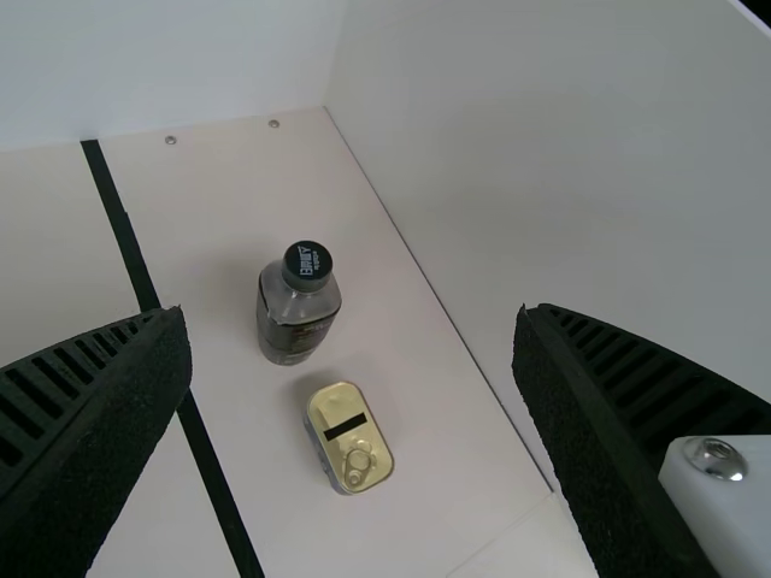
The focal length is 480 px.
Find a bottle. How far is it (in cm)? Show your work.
Pixel: (298, 294)
Endpoints: (257, 303), (340, 303)
Span in pixels = 340 - 257 = 83 px
True span ≈ 7.4 cm
Depth = focal length * true span / span in pixels = 480 * 7.4 / 83 = 42.8 cm
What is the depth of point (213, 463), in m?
0.438
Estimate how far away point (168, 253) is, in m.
0.524
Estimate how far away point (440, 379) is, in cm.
54.6
